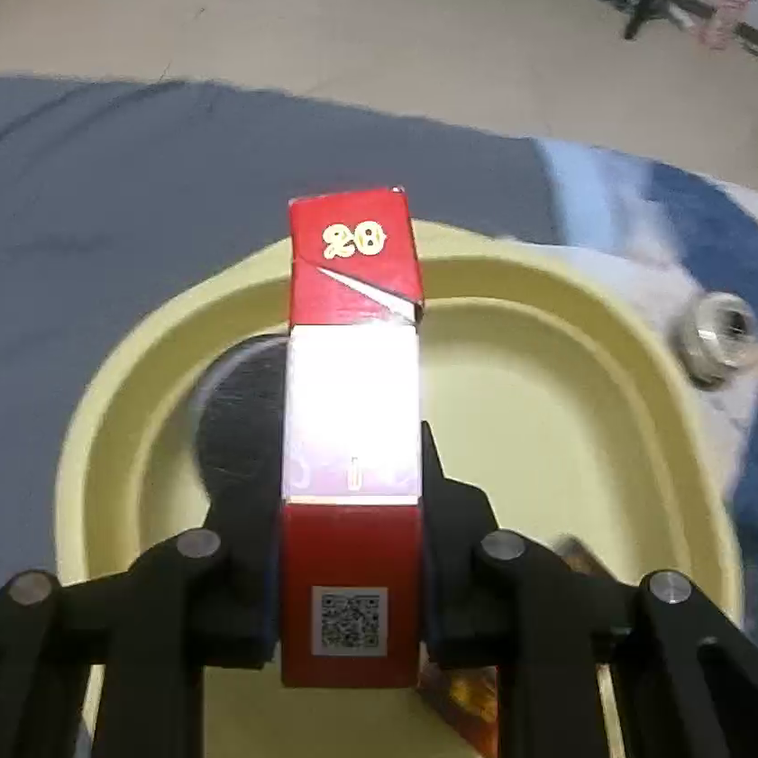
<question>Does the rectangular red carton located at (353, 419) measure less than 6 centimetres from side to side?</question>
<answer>yes</answer>
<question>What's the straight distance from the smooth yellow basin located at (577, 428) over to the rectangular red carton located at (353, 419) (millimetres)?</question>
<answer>156 millimetres</answer>
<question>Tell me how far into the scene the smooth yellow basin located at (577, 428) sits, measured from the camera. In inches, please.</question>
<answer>8.4 inches</answer>
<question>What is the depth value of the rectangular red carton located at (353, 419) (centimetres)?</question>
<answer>9.3 centimetres</answer>
